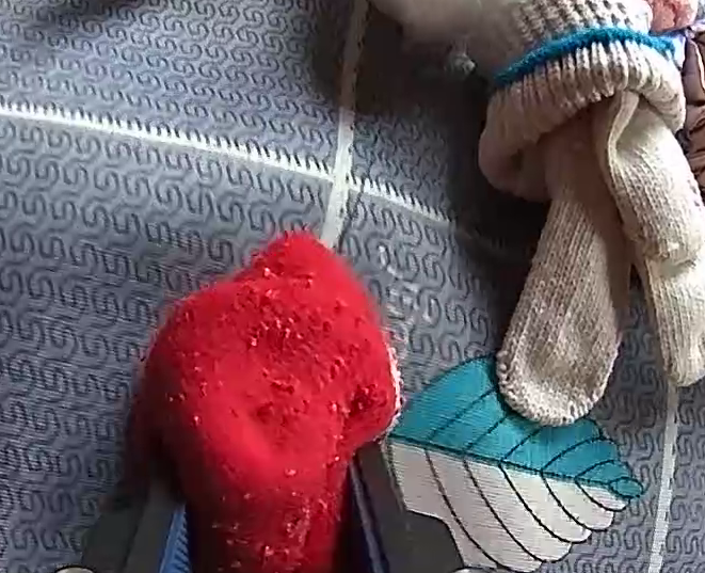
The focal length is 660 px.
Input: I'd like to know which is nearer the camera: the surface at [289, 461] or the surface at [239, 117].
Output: The surface at [289, 461].
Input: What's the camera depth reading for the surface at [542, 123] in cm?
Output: Around 14.3 cm.
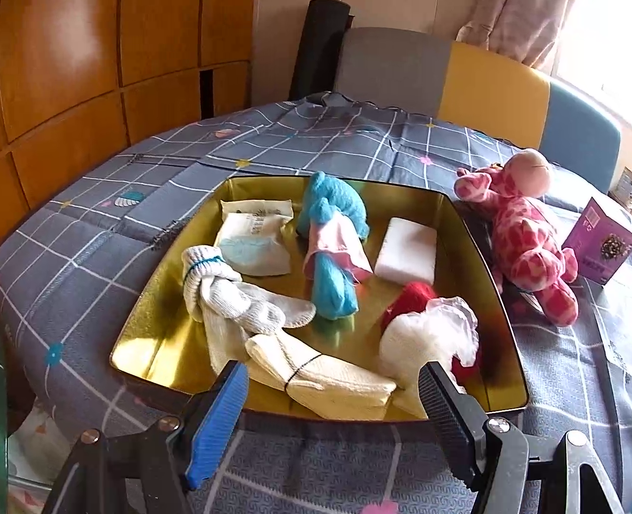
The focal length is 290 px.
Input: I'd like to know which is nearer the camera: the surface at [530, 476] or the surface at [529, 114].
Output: The surface at [530, 476].
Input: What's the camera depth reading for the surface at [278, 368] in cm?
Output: Around 17.8 cm.
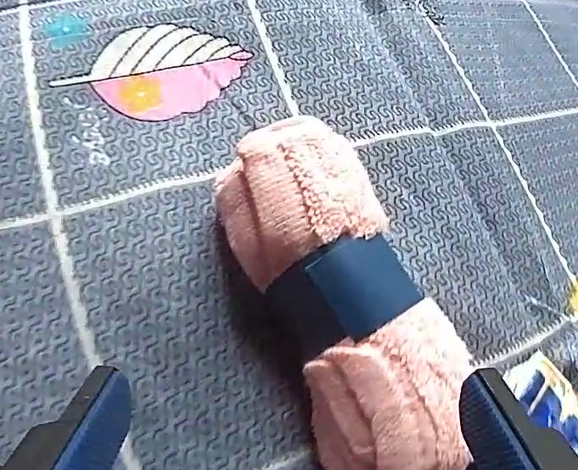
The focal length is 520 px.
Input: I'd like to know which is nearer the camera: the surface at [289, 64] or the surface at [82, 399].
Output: The surface at [82, 399].
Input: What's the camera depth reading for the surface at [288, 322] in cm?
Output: Around 16.3 cm.
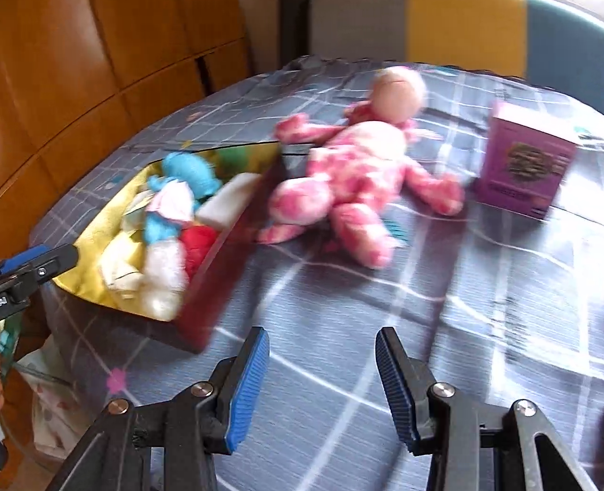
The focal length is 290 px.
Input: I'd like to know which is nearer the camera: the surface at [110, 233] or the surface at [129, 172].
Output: The surface at [110, 233].
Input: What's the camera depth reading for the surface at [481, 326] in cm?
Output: Around 19.5 cm.
